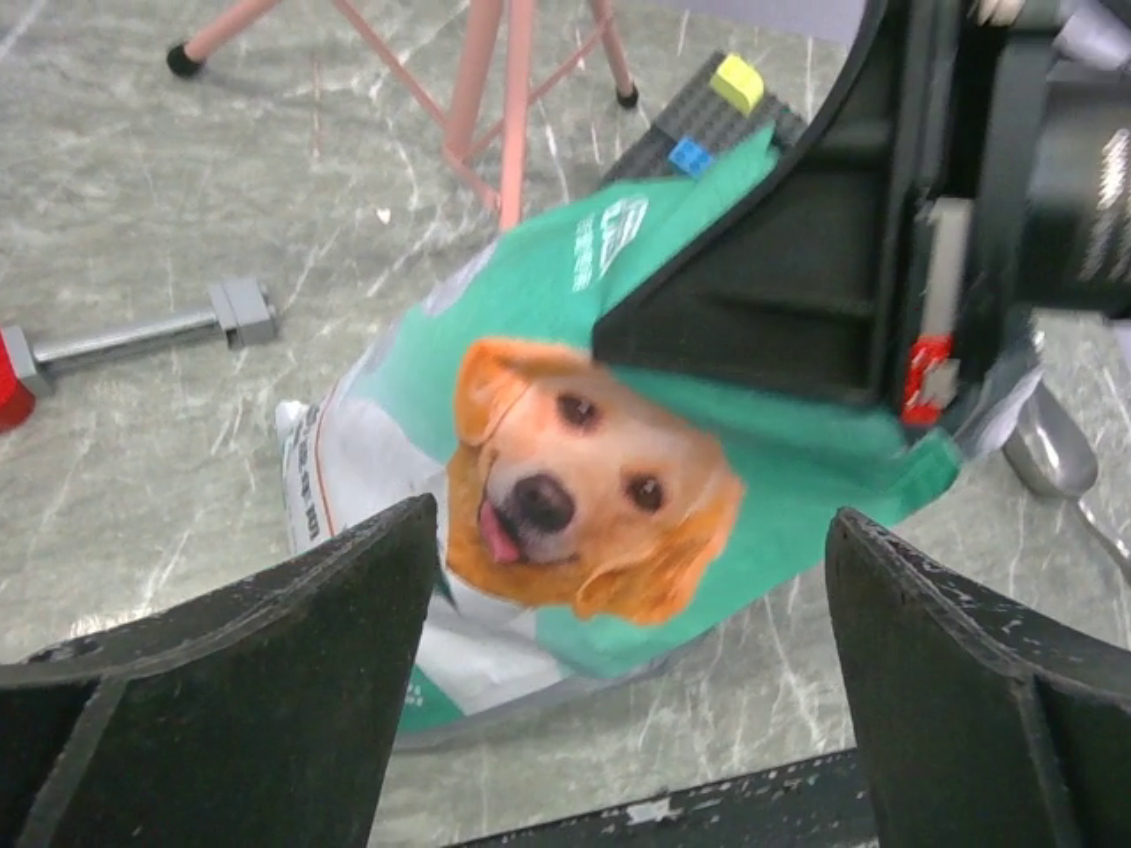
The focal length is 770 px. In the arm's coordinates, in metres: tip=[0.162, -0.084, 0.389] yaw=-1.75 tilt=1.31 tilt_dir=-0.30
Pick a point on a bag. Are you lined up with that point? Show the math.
Bag: pixel (640, 490)
Spot straight below the gripper: (472, 627)
Gap right in the image ≈ 0.038 m
Gap up in the image ≈ 0.037 m
Image right, in the arm's axes = (cos(yaw), sin(yaw)) = (cos(-1.75), sin(-1.75)) = (-0.178, -0.984)
Image up, in the arm's axes = (-sin(yaw), cos(yaw)) = (0.984, -0.178)
Move = gap right · image right + gap up · image up = 0.038 · (-0.178, -0.984) + 0.037 · (0.984, -0.178) = (0.030, -0.044) m
Goal = tip + move = (0.162, -0.084) + (0.030, -0.044) = (0.192, -0.128) m
Distance to move = √(0.030² + (-0.044)²) = 0.053 m
Lined up (within 0.02 m)? 0.053 ≥ 0.02, so no
